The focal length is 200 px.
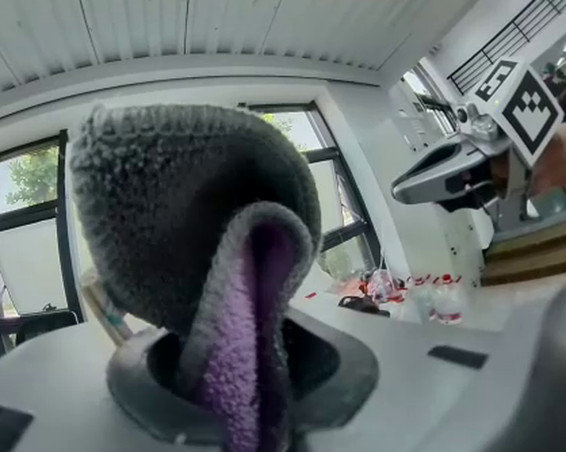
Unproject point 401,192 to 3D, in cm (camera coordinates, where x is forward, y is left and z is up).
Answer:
(22.3, -13.5, 3.3)

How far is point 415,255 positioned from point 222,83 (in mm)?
2327

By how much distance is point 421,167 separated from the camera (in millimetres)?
237

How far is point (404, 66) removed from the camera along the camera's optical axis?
2160 mm

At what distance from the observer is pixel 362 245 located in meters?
2.182

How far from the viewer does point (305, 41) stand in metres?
1.570

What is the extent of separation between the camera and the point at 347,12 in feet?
4.388

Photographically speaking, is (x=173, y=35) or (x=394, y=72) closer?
(x=173, y=35)

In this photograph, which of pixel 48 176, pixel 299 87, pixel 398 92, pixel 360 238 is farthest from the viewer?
pixel 398 92

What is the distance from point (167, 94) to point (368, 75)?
2624 millimetres

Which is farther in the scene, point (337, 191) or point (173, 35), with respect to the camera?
point (337, 191)

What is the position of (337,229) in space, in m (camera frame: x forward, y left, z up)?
(1.932, -0.505, -0.036)

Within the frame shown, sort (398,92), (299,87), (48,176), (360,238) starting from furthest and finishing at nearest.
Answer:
(398,92)
(360,238)
(299,87)
(48,176)

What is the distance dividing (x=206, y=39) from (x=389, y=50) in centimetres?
243.3

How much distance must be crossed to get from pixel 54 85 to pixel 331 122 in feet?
8.642

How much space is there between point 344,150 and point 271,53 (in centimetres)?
125.9

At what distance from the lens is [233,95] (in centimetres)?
159.3

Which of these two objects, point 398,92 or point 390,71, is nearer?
point 390,71

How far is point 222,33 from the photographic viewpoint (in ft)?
3.791

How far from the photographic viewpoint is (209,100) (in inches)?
60.16

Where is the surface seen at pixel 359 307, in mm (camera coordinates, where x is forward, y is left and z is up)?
(959, -362, -384)

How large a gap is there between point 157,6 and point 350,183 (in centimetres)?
227.2

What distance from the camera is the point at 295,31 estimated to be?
4.637 feet
